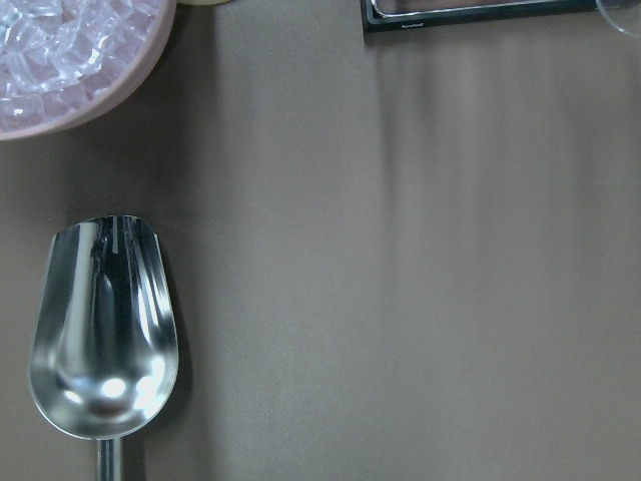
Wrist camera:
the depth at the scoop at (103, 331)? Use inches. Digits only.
12.4
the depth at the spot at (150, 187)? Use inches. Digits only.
13.2
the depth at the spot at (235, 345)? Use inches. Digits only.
13.7
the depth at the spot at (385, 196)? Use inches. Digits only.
13.7
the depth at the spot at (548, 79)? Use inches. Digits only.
13.7
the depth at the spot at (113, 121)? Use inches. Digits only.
13.0
